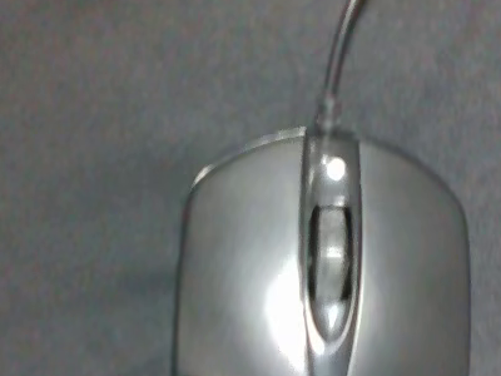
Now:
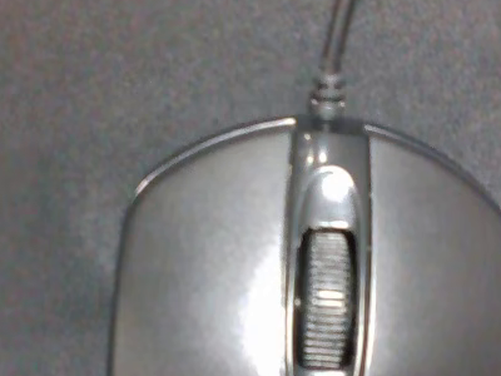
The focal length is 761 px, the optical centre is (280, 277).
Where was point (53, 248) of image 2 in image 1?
[110, 238]
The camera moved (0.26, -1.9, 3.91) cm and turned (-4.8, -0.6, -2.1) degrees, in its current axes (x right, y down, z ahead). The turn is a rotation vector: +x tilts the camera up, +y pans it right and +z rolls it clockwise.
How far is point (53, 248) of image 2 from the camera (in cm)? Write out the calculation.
Match in image 1: (110, 238)
Lens distortion: small
With the camera's turn undone = (110, 238) rotated by (4.8, 0.6, 2.1) degrees = (120, 168)
Parallax in y = 168 - 248 = -80 px
Pixels from centre = 168 - 277 = -109 px
Depth = (focal length * move down - pixels from centre * move ahead) / parallax = (761 * (-1.9) - (-109) * 3.91) / (-80) = (-1445.9 - (-426.19)) / (-80) = -1019.71 / (-80) = 12.7 cm
